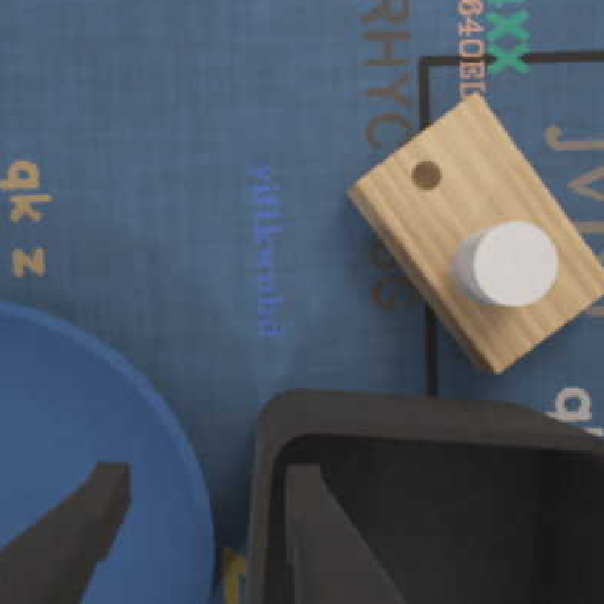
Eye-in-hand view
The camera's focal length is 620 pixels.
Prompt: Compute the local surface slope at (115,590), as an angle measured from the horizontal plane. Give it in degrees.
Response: 1

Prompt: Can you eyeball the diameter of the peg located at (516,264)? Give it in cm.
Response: 2.1

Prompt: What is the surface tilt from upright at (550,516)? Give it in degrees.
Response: 0

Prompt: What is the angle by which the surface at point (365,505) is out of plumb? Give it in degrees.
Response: 90

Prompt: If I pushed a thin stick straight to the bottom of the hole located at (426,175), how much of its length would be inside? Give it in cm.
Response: 0.6

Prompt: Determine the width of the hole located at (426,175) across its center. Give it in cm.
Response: 0.8

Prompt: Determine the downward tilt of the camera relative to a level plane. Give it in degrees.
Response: 86

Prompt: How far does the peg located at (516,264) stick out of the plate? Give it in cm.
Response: 1.8

